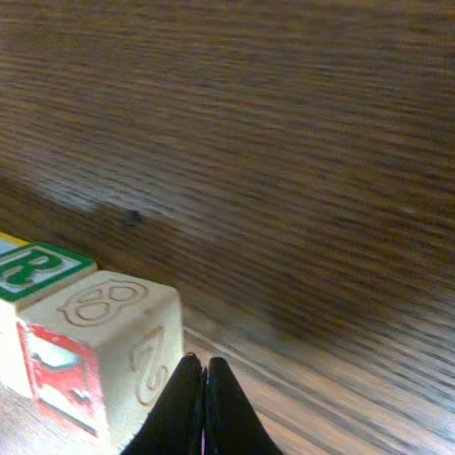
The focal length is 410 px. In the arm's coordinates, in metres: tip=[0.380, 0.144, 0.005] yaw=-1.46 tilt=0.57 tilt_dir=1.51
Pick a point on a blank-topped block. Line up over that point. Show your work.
Blank-topped block: at (101, 330)
Spot straight below the gripper: (229, 347)
Error right in the picture ≈ -0.020 m
Error up in the picture ≈ 0.011 m
Picture right, in the arm's axes = (cos(yaw), sin(yaw)) = (cos(-1.46), sin(-1.46)) = (0.111, -0.994)
Picture up, in the arm's axes = (-sin(yaw), cos(yaw)) = (0.994, 0.111)
Move = error right × picture right + error up × picture up = -0.020 × (0.111, -0.994) + 0.011 × (0.994, 0.111) = (0.009, 0.021) m
Target = tip + move = (0.380, 0.144) + (0.009, 0.021) = (0.389, 0.165) m
Distance to move = √(0.009² + 0.021²) = 0.023 m
Lined up before moving (within 0.02 m)? 0.023 ≥ 0.02, so no
